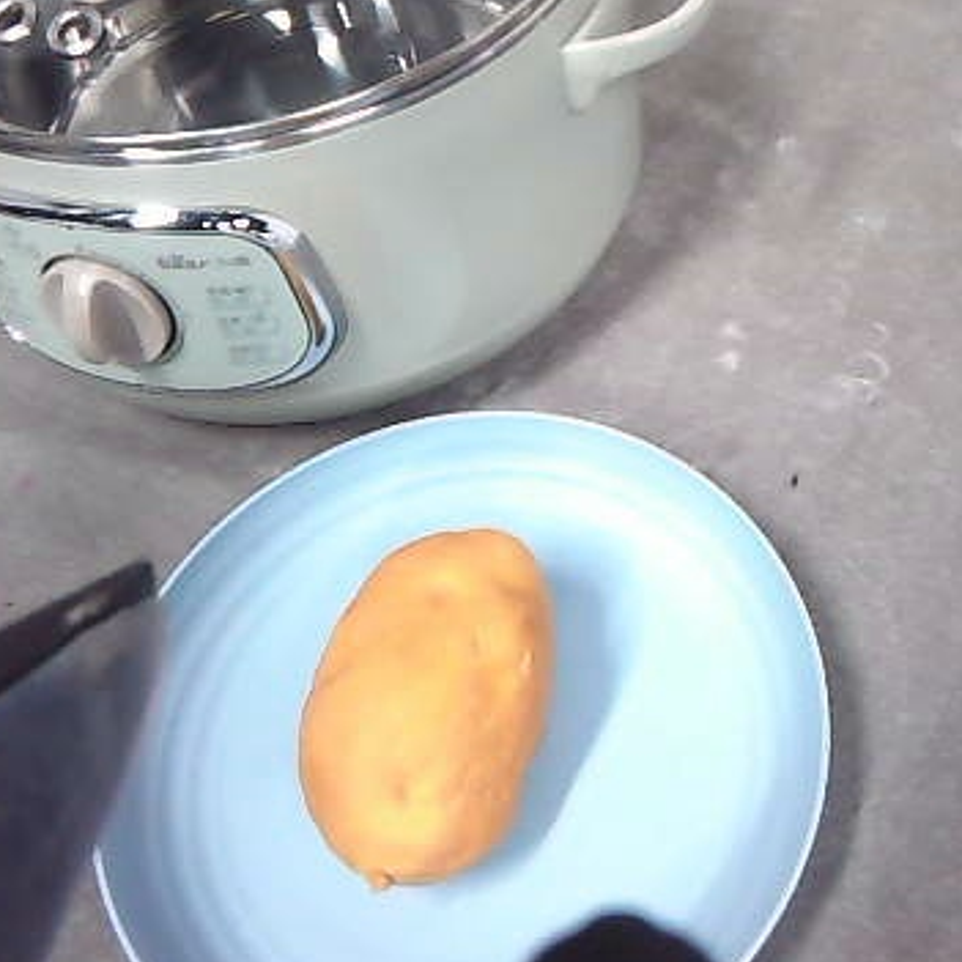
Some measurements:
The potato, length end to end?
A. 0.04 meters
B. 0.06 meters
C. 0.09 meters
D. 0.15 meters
C
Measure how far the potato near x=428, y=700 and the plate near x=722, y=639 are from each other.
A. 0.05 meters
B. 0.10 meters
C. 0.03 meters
B
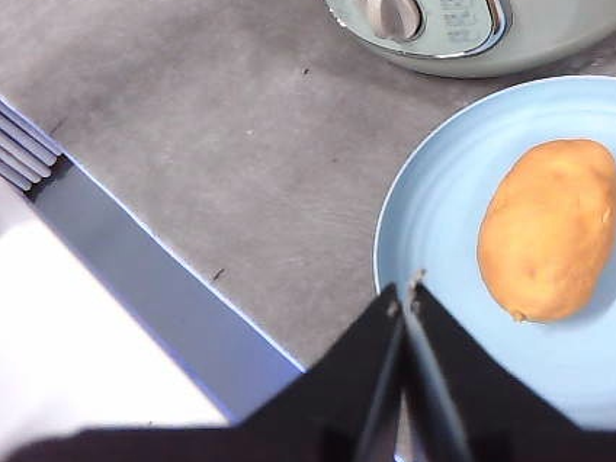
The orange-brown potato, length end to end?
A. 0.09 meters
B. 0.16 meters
A
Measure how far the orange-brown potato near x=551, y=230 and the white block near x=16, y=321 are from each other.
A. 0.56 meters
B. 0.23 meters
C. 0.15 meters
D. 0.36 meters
D
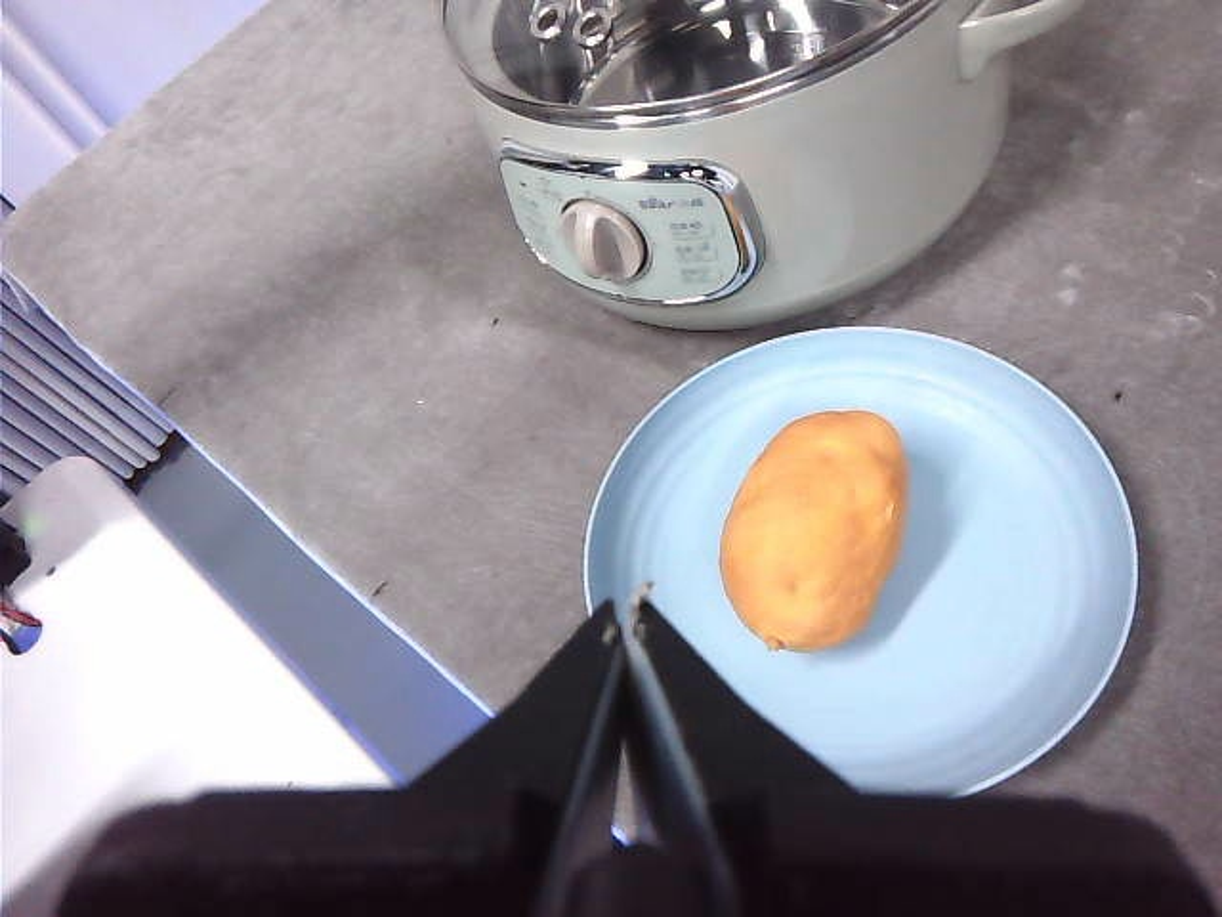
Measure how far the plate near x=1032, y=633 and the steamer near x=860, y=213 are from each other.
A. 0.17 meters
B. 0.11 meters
A
